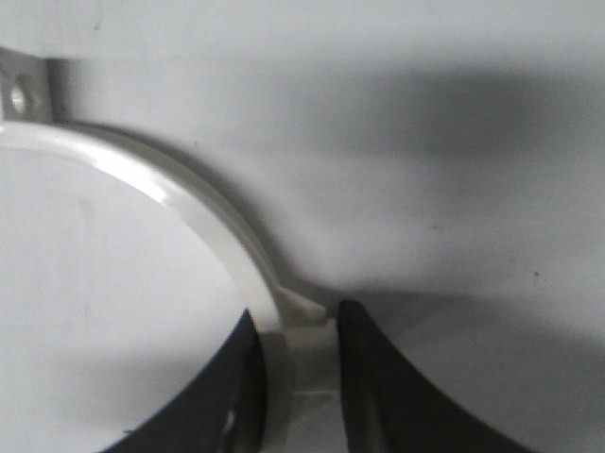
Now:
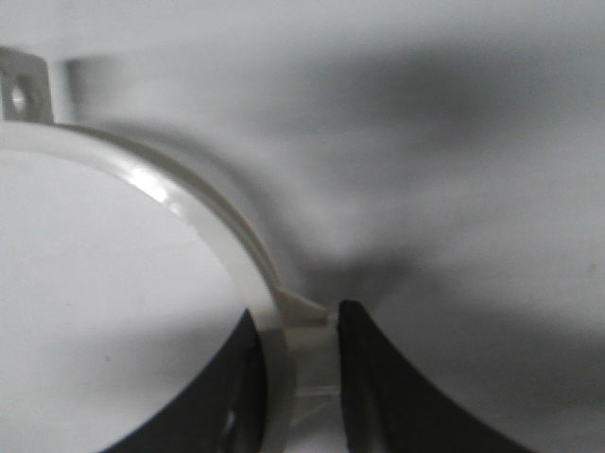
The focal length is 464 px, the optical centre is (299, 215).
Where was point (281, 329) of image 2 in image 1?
moved
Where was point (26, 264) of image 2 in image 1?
out of view
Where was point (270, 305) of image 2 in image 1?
moved
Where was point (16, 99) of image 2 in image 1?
moved
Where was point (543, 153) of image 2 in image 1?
out of view
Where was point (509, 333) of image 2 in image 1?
out of view
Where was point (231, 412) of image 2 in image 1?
on the gripper
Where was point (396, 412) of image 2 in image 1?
on the gripper
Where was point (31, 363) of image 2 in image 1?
out of view
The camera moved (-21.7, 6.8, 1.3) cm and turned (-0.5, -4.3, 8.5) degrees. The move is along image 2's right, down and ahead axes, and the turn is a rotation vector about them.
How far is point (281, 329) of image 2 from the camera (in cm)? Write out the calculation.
Same point in image 1: it moved, so can't triangulate
Depth by eye ≈ 10.2 cm
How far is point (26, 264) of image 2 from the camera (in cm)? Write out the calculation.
Same point in image 1: out of view, so can't triangulate
Depth by eye ≈ 13.1 cm
